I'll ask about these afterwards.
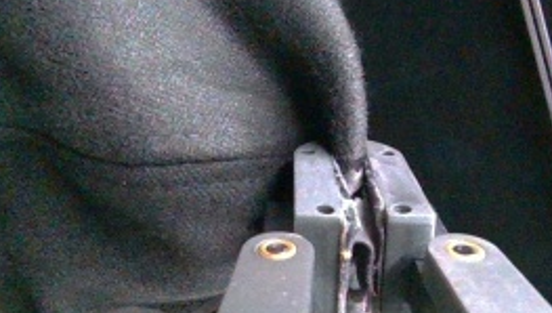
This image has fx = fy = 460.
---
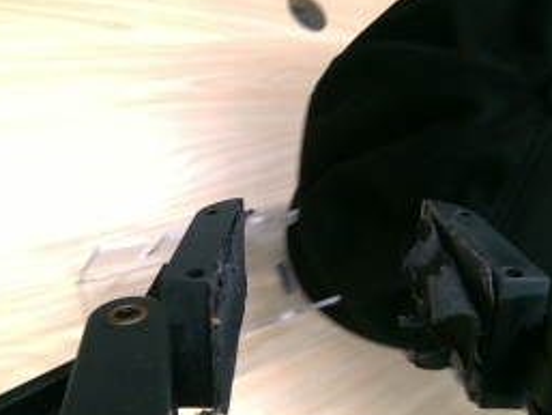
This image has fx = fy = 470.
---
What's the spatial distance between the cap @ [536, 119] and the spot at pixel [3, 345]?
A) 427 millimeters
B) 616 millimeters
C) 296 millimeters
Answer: C) 296 millimeters
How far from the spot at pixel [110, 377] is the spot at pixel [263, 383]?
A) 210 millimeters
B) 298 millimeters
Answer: B) 298 millimeters
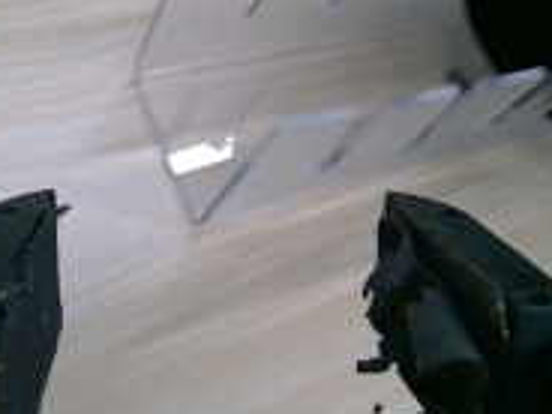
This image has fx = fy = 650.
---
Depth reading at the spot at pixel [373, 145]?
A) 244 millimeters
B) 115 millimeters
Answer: A) 244 millimeters
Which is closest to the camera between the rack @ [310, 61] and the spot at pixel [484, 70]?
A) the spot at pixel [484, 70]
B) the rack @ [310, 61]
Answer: B) the rack @ [310, 61]
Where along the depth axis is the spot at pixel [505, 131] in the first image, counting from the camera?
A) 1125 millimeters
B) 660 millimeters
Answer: A) 1125 millimeters
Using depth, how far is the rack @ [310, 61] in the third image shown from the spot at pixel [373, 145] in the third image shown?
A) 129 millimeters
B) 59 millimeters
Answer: B) 59 millimeters
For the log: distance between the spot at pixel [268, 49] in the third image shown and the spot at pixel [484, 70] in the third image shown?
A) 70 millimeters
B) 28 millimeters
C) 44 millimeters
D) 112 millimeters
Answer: D) 112 millimeters
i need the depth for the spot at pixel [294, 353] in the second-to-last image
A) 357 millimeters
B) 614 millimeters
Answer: A) 357 millimeters
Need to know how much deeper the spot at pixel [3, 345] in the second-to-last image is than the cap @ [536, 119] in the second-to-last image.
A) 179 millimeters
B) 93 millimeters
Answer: B) 93 millimeters
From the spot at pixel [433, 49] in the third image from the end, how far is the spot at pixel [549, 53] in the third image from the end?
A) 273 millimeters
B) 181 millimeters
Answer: A) 273 millimeters
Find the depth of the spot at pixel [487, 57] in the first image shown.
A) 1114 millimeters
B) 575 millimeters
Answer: A) 1114 millimeters
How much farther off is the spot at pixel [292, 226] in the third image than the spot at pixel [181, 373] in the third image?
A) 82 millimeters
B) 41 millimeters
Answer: B) 41 millimeters
